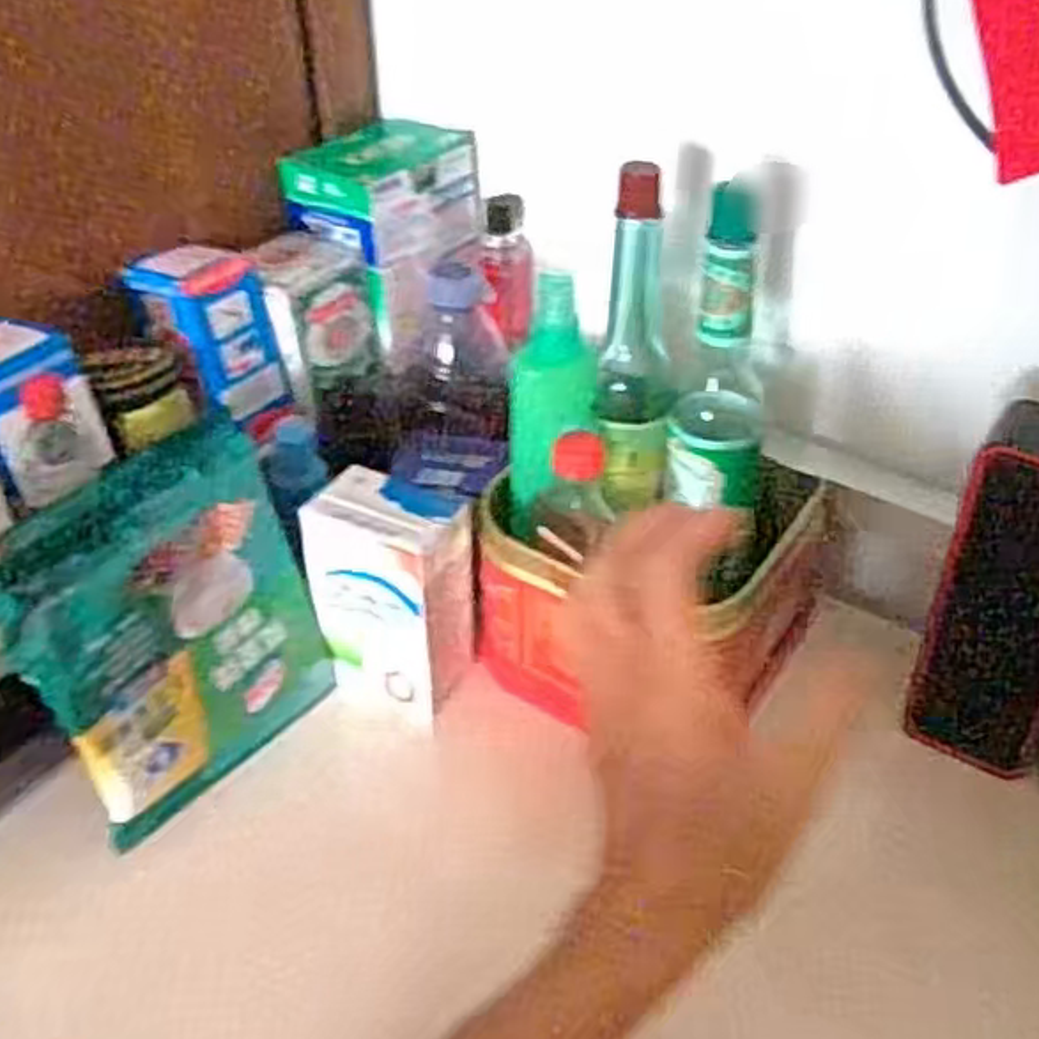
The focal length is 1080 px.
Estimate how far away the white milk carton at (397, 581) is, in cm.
51.8
